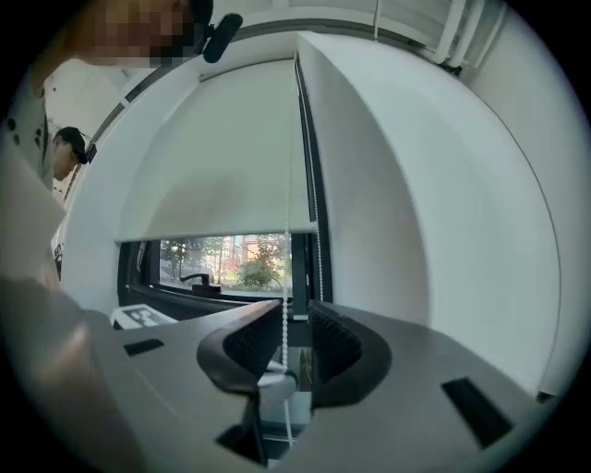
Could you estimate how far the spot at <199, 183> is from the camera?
31.3cm

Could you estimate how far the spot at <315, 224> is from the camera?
27.1cm

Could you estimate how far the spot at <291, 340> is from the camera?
27.8cm

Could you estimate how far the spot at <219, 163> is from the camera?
32.4cm

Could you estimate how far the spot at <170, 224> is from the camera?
29.0cm

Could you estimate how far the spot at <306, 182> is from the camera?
29.6cm

